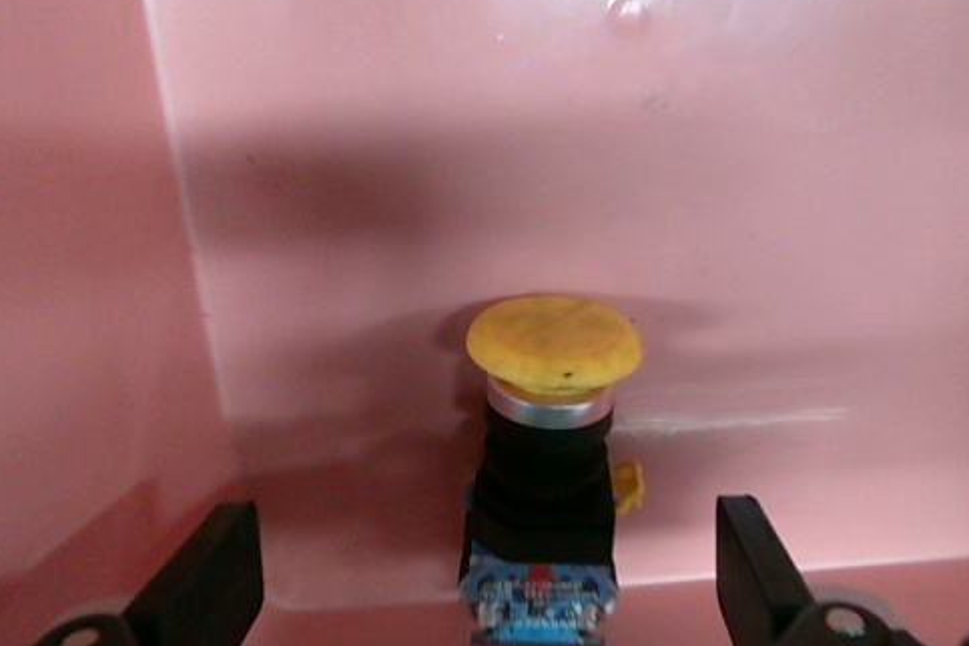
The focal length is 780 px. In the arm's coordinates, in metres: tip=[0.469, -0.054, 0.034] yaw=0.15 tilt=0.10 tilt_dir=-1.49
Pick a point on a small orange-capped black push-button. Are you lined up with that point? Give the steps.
Small orange-capped black push-button: pixel (546, 472)
Spot straight below the gripper: (491, 489)
Gap right in the image: about 0.013 m
Gap up in the image: about 0.006 m
Image right, in the arm's axes = (cos(yaw), sin(yaw)) = (cos(0.15), sin(0.15)) = (0.989, 0.149)
Image up, in the arm's axes = (-sin(yaw), cos(yaw)) = (-0.149, 0.989)
Move = gap right * image right + gap up * image up = 0.013 * (0.989, 0.149) + 0.006 * (-0.149, 0.989) = (0.012, 0.008) m
New position = tip + move = (0.469, -0.054) + (0.012, 0.008) = (0.481, -0.046) m
Length of the move = sqrt(0.012^2 + 0.008^2) = 0.014 m
Lined up (within 0.02 m)? 0.014 < 0.02, so yes
